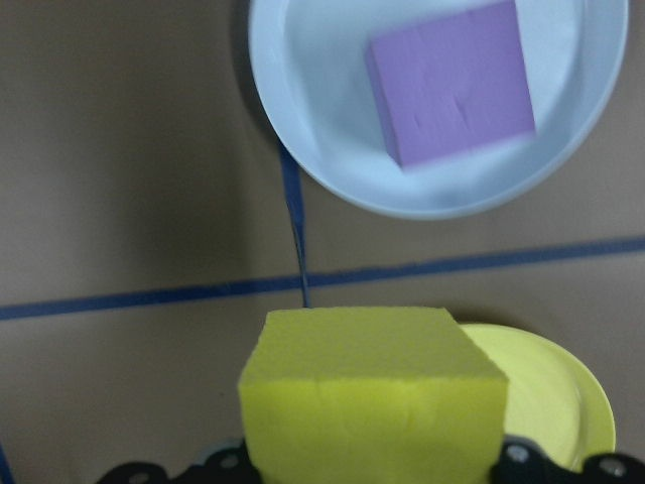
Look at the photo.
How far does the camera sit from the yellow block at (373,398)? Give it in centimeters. Its depth is about 10.5 cm.
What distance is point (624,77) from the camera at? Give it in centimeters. Maybe 26.5 cm.
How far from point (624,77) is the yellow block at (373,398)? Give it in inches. It's about 10.2 in.
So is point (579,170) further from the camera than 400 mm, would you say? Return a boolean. False
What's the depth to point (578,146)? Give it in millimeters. Its depth is about 276 mm.
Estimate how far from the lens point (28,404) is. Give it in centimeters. That's 32.8 cm.
